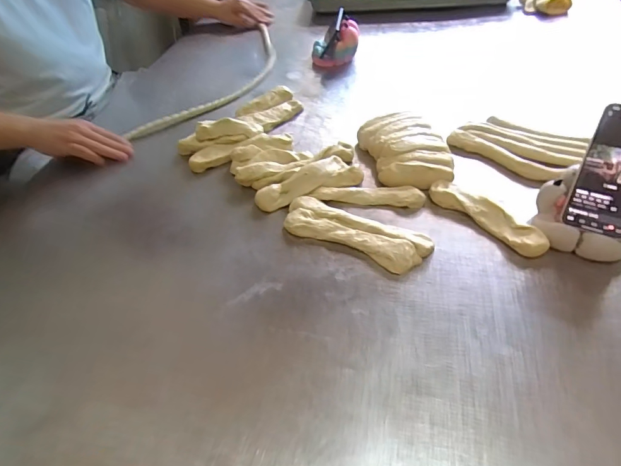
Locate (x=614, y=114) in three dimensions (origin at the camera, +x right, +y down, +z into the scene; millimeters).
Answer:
(363, -142, 480)

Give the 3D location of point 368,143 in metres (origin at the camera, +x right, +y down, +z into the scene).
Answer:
(0.098, -0.150, 0.672)

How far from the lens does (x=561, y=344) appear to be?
0.43m

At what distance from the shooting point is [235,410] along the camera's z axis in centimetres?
41.1

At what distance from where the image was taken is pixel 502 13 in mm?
1096

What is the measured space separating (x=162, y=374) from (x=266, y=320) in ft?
0.42

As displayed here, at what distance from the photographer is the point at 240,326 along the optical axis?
476mm

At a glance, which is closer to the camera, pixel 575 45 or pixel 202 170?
pixel 202 170

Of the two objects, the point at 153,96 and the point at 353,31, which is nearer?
the point at 353,31

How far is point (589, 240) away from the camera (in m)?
0.49

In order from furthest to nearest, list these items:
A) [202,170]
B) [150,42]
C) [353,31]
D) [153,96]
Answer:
[150,42]
[153,96]
[353,31]
[202,170]

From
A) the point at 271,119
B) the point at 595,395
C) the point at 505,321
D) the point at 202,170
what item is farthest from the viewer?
the point at 271,119

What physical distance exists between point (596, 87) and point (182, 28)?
55.25 inches

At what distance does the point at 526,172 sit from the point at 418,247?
0.24 m

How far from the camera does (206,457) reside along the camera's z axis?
38.3 cm

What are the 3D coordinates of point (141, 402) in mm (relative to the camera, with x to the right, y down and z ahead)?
(-178, 178, 422)

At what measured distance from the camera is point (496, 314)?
18.08 inches

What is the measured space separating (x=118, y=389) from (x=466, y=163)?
59.4cm

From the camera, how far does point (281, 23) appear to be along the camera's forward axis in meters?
1.11

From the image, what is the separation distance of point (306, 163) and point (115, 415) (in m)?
0.41

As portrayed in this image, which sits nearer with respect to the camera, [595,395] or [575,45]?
[595,395]

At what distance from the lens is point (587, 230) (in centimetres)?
49.5

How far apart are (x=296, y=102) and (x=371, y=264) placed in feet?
1.35
